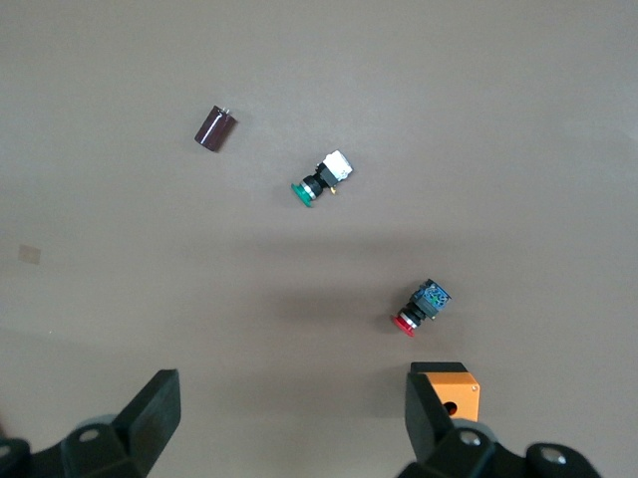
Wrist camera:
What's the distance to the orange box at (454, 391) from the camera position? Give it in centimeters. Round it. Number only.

51

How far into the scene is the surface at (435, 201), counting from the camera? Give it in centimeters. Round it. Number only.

52

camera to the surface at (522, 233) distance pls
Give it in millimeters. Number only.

530

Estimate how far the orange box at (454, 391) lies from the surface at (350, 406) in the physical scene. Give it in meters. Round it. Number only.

0.16

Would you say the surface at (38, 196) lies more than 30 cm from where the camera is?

Yes

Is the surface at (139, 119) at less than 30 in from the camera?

Yes

